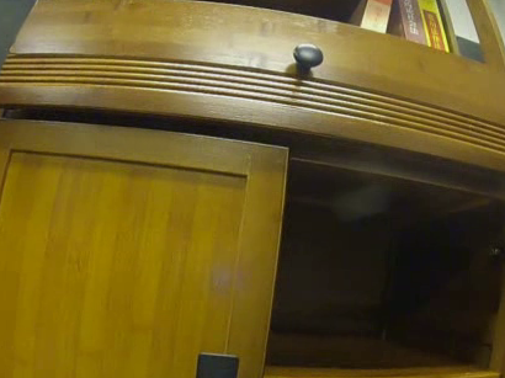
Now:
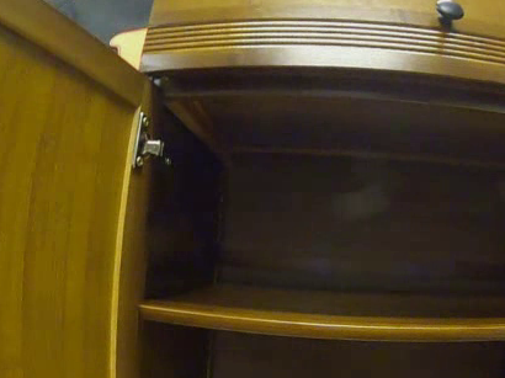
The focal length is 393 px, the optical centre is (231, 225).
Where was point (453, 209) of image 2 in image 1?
[313, 249]
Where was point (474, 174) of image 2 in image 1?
[339, 215]
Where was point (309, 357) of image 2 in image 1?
out of view
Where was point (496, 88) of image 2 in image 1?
[343, 141]
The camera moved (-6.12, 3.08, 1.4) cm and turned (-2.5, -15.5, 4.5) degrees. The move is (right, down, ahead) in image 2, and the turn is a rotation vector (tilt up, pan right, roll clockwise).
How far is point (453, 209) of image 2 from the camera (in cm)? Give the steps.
In image 1: (313, 249)
Lens distortion: too large to triangulate
Depth by eye ≈ 60.7 cm
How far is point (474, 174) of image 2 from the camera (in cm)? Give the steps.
In image 1: (339, 215)
Lens distortion: too large to triangulate
Depth by eye ≈ 59.9 cm
